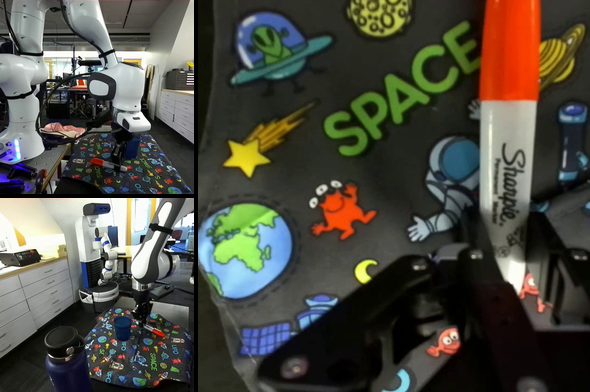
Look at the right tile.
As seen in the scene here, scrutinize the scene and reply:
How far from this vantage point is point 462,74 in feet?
0.521

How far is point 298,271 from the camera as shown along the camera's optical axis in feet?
0.585

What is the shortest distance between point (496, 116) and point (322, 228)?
0.086m

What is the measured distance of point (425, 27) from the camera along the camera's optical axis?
15.5 centimetres

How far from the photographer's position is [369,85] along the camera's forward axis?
0.527 ft

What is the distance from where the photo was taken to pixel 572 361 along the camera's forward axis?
0.083 metres

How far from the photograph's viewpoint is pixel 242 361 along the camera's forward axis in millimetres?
180

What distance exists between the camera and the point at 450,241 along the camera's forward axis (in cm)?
17.5

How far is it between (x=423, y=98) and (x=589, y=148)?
0.243 ft

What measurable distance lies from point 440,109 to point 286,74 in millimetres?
61

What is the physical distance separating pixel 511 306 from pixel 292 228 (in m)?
0.108

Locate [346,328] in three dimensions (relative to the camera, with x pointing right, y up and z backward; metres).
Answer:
(-0.011, -0.031, -0.094)

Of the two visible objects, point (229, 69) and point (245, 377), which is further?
point (245, 377)

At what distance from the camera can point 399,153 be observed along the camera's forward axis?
16.7cm

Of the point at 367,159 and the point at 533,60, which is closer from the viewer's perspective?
the point at 533,60

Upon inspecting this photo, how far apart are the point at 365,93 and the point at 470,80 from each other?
0.042 m

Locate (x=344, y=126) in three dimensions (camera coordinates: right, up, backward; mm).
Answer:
(-20, 28, -164)

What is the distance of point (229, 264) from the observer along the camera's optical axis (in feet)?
0.552

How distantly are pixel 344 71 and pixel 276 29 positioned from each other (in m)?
0.028

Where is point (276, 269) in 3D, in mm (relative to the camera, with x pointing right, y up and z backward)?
(-50, -32, -177)

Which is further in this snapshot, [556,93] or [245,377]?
[245,377]
